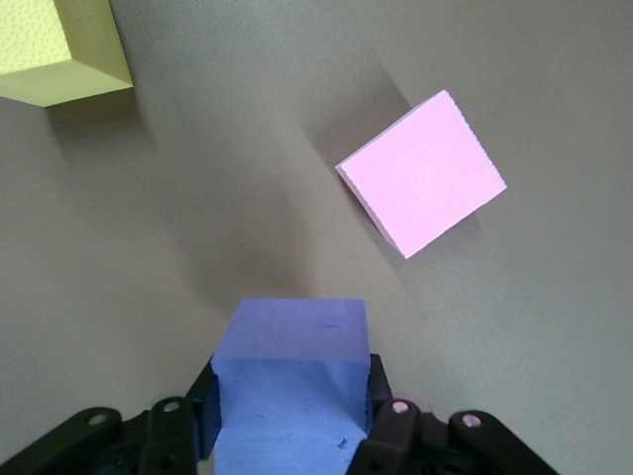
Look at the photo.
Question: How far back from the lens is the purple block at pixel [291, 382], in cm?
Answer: About 13.5 centimetres

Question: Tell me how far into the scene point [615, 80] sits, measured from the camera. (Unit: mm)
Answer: About 240 millimetres

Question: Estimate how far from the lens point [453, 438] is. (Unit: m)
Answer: About 0.106 metres

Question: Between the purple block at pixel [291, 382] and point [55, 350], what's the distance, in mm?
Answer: About 226 millimetres

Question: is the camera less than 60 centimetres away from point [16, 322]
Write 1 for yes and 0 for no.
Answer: 1

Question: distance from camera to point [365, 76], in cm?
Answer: About 24.0 centimetres

